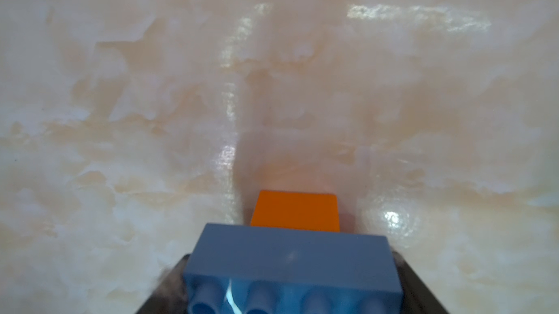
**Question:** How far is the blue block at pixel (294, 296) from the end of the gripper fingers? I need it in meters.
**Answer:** 0.023

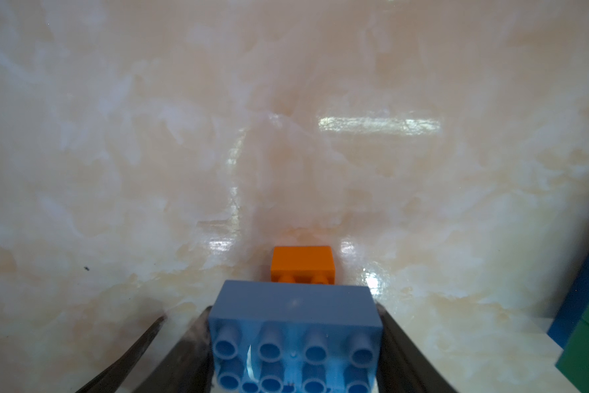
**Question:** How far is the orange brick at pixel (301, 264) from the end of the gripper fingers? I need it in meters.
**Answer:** 0.024

